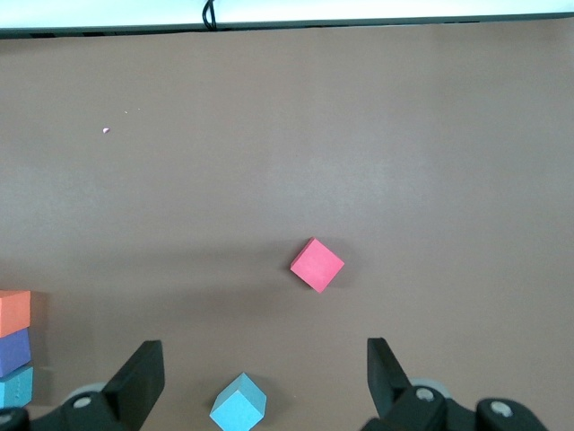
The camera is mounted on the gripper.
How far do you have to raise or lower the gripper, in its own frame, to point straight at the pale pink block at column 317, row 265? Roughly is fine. down: 2 inches
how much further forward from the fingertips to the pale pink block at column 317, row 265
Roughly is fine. 14 inches
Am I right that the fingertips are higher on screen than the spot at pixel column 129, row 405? yes
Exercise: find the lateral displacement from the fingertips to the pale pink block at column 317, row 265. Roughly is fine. right: 2 inches
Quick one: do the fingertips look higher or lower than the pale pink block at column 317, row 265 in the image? lower
